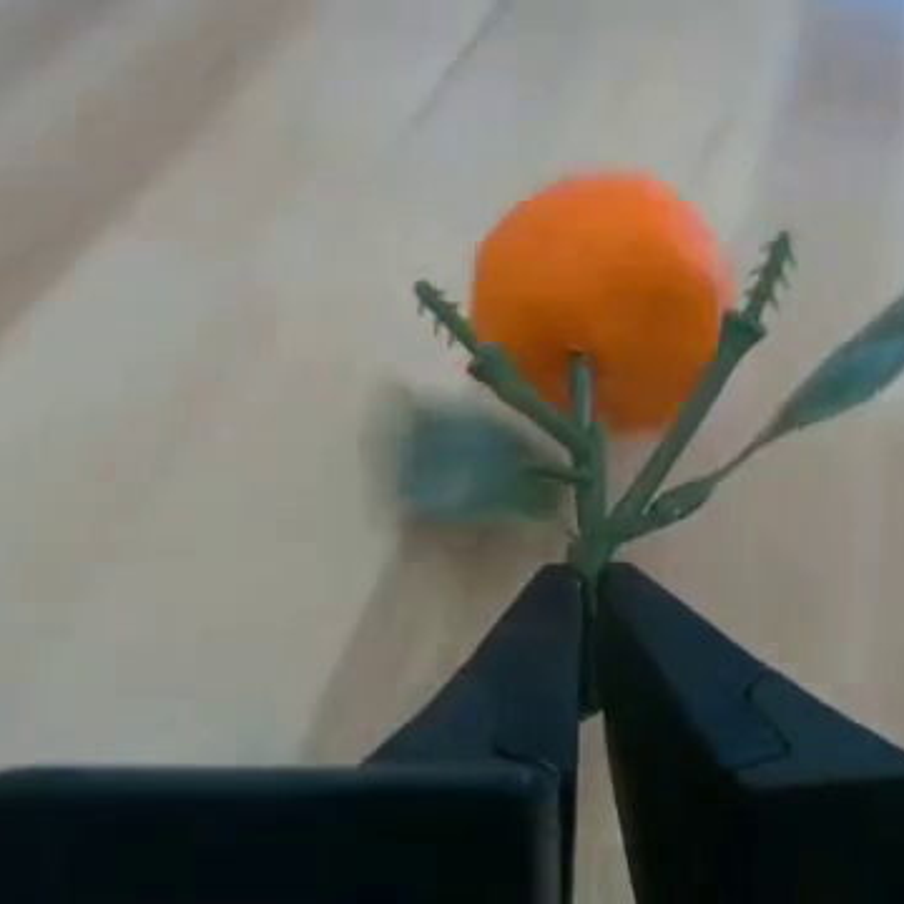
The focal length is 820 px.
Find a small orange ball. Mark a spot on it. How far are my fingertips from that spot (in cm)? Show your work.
Where the fingertips would meet: at (598, 602), depth ≈ 11.0 cm
Small orange ball: at (603, 279), depth ≈ 12.4 cm
Ahead = object depth - fingertip depth = 12.4 - 11.0 = 1.4 cm
Right of the fingertips ≈ 0.2 cm
Down from the fingertips ≈ -4.7 cm
Total distance = √(ahead² + right² + down²) = √(1.4² + 0.2² + (-4.7)²) = 4.9 cm
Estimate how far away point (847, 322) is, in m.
0.20
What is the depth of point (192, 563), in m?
0.14
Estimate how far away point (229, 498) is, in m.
0.15
